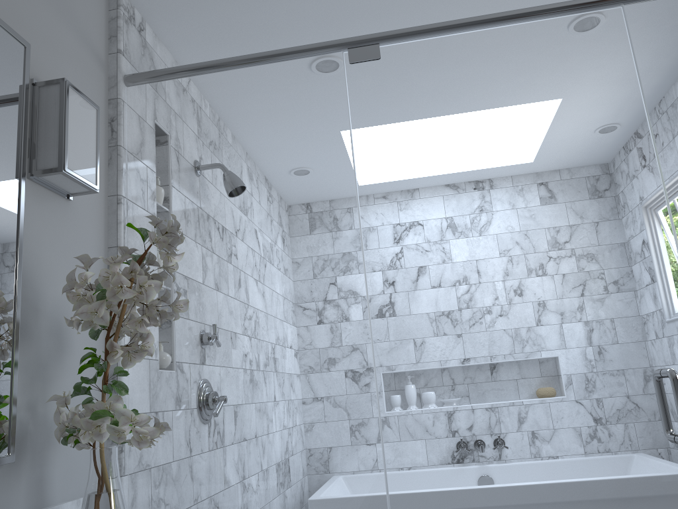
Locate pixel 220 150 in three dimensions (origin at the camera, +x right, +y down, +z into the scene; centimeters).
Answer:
(-126, -111, 628)

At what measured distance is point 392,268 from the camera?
6.41 m

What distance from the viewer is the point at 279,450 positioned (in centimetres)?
515

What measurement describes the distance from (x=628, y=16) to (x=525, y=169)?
1768mm

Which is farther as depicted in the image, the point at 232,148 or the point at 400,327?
the point at 232,148

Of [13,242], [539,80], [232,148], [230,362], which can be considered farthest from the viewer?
[232,148]

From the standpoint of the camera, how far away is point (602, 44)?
5665 millimetres

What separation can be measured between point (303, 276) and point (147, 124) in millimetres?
2299

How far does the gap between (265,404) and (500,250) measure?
9.55 ft

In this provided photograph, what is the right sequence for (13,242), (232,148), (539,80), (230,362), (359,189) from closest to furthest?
(13,242)
(230,362)
(539,80)
(232,148)
(359,189)

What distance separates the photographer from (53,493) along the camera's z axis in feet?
4.49

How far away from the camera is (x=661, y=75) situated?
18.8ft

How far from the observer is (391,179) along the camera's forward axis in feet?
22.2

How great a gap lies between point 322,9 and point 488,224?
4.61 m

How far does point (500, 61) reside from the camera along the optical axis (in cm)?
586

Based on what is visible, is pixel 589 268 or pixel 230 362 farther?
pixel 589 268

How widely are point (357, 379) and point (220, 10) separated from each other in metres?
4.34

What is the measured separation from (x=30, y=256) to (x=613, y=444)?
16.4 feet

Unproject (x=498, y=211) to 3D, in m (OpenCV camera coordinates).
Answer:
(1.76, -0.48, 6.45)

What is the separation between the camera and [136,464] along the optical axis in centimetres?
413

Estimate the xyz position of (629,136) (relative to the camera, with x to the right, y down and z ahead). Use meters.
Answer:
(3.06, -1.24, 6.17)

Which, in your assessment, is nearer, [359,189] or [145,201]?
[145,201]

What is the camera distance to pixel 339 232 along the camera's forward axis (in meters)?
6.81
